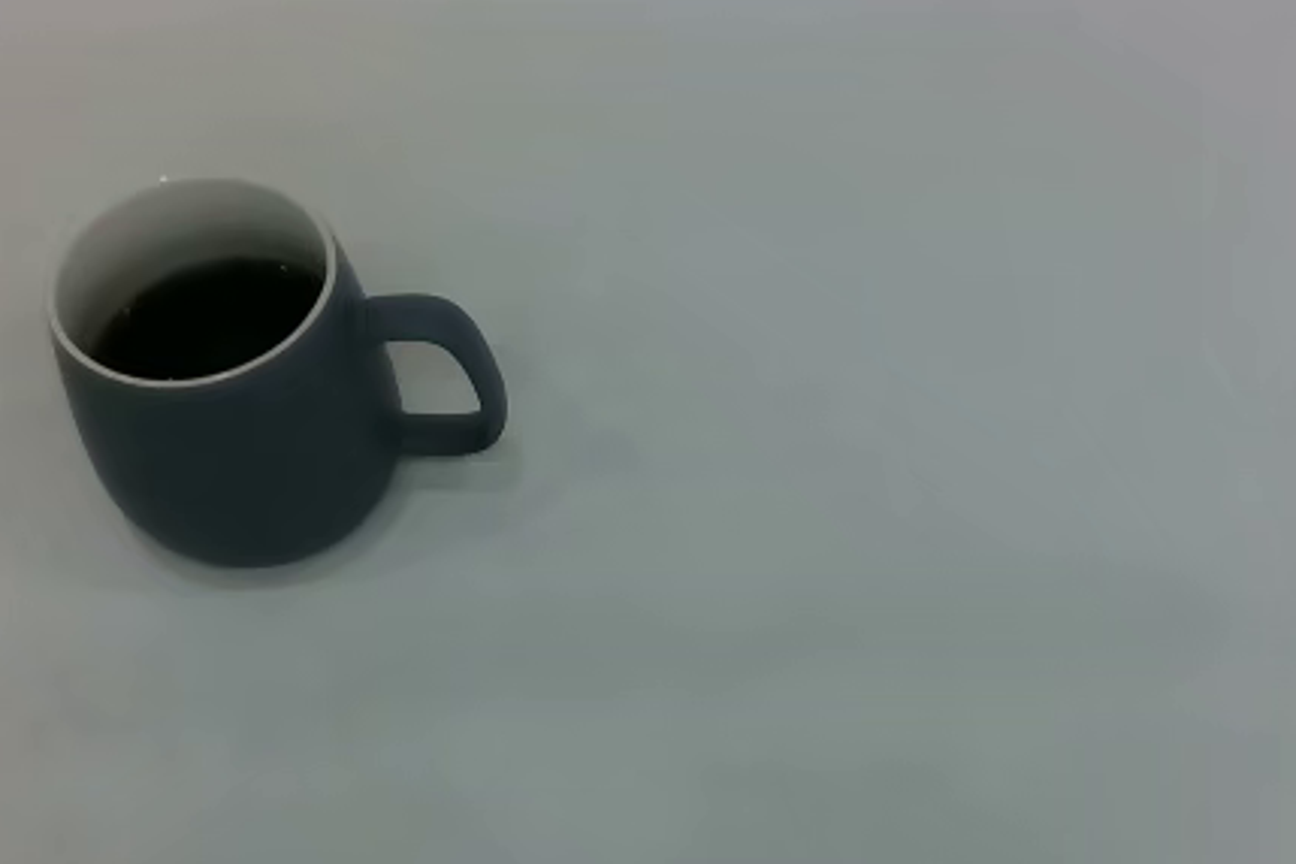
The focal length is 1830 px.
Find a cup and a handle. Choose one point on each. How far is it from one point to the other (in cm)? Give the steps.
Cup: at (249, 466), depth ≈ 54.4 cm
Handle: at (397, 318), depth ≈ 56.9 cm
Offset in the image plane ≈ 6.4 cm
Depth offset = 56.9 - 54.4 = 2.5 cm
Total distance = √(offset in the image plane² + depth offset²) = √(6.4² + 2.5²) = 6.9 cm
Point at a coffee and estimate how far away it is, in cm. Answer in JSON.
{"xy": [206, 318], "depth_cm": 58.4}
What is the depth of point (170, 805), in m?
0.537
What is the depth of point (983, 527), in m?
0.584
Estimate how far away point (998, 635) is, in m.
0.564
